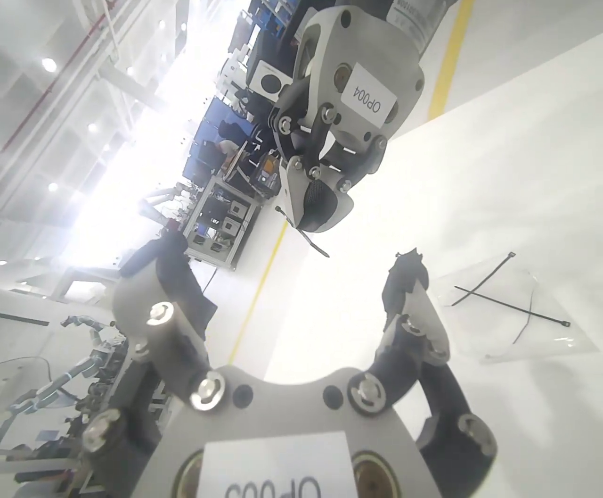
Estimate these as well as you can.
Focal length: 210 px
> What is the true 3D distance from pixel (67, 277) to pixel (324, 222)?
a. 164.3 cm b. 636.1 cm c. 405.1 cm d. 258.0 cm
b.
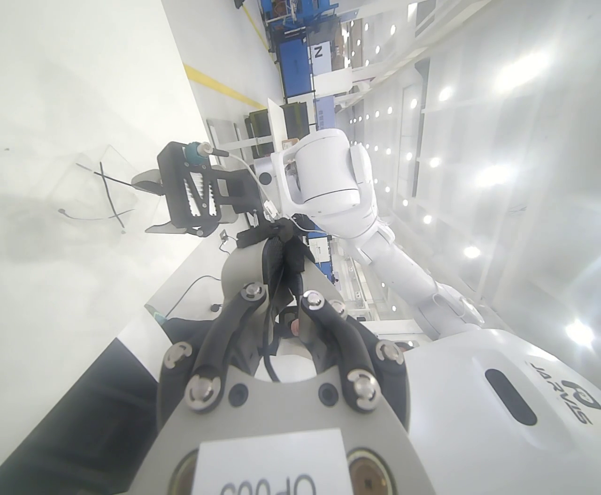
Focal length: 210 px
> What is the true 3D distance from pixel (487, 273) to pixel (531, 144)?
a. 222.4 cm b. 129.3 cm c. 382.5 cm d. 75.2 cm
a.
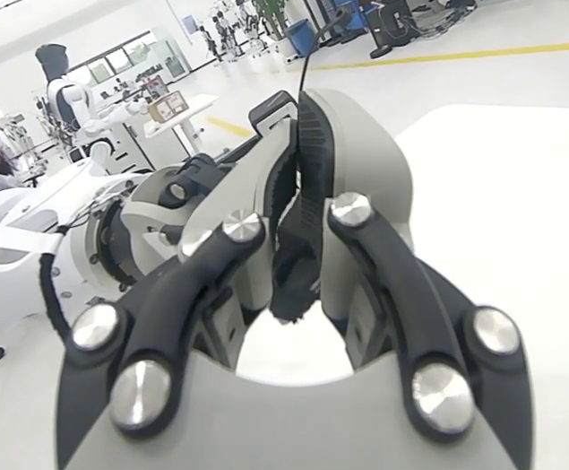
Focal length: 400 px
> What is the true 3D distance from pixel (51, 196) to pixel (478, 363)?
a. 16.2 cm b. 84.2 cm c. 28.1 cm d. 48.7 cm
c.
